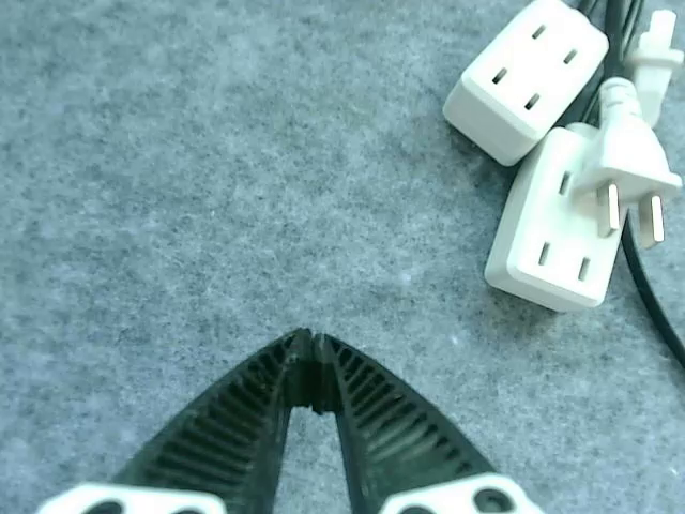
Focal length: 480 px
Taking 6 cm as the threshold, is the point at column 110, row 196 beyond it from the camera? Answer in JSON.

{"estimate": true}

Along the viewing direction, how far away is the point at column 529, row 135 in centimetres? Answer in JSON.

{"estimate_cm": 13.6}

Straight-line distance, the point at column 120, row 316 to the point at column 9, row 458 in centimetres? Answer in JSON.

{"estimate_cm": 4.7}

what depth is the point at column 334, row 120 at
(in centimetres) Answer in JSON.

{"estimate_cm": 15.1}

Next, the distance between the point at column 334, row 120 and the point at column 141, row 238. (in centimetres) Answer in JSON.

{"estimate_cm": 6.8}

How far from the camera would you say the point at column 120, row 316 is in centimetres? Answer in JSON.

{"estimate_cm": 13.7}

Depth estimate for the point at column 141, row 238, please. (in centimetres) Answer in JSON.

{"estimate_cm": 14.1}

